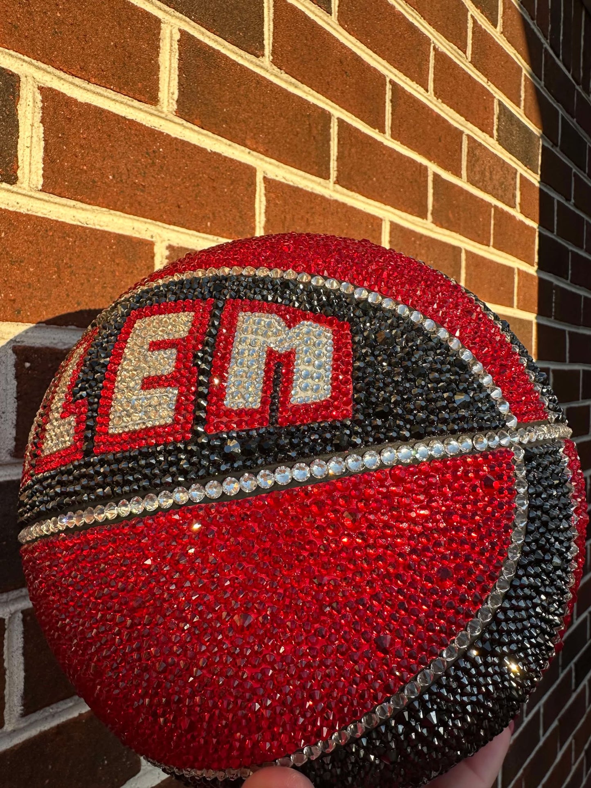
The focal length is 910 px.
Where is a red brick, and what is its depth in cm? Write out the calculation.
Position in the image: (142, 170)
Endpoints: (44, 132), (254, 213)
Size in the image = √((254 − 44)² + (213 − 132)²) = 225 px
Real size ≈ 16.5 cm
Depth = focal length × real size ÷ size in the image = 910 × 16.5 ÷ 225 = 66.7 cm
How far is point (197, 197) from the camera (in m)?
0.716
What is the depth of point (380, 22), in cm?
88.6
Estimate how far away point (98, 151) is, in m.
0.638
